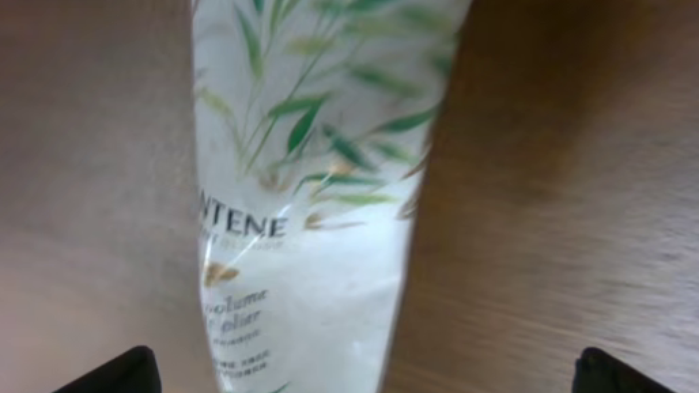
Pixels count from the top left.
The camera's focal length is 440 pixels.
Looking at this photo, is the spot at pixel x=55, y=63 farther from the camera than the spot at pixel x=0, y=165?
No
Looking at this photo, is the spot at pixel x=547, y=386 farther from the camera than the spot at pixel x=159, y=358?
No
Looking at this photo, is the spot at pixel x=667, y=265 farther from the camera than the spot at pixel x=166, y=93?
No
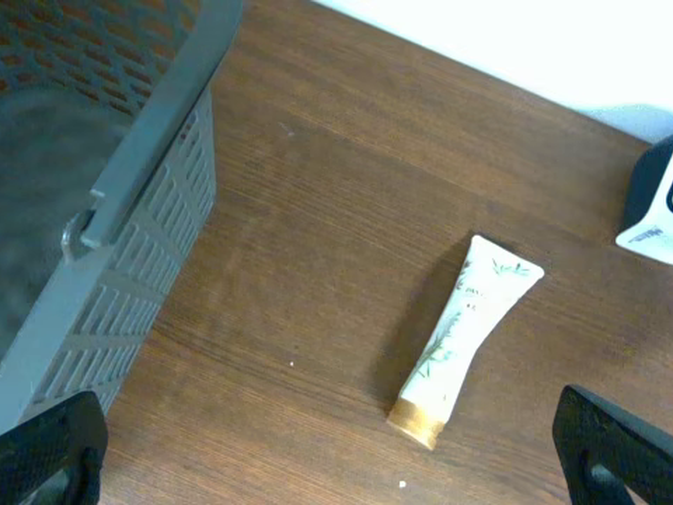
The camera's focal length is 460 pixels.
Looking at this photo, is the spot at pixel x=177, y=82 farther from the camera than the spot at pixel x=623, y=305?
No
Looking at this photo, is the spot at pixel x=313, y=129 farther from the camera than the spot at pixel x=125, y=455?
Yes
